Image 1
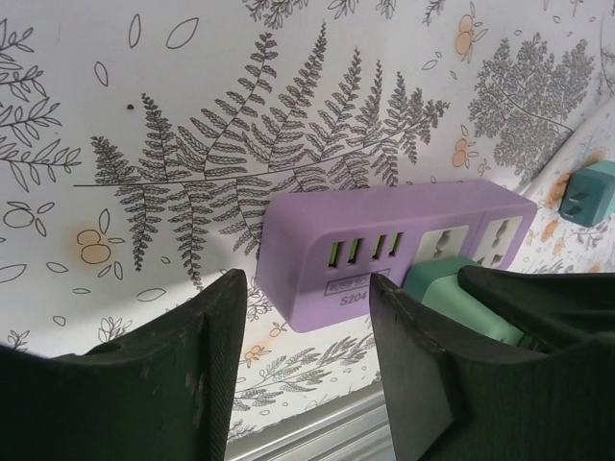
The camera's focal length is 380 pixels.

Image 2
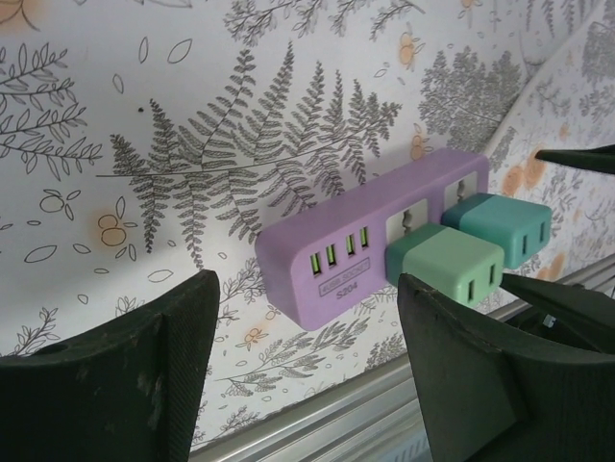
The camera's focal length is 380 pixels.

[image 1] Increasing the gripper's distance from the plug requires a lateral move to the left.
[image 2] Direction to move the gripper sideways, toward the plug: right.
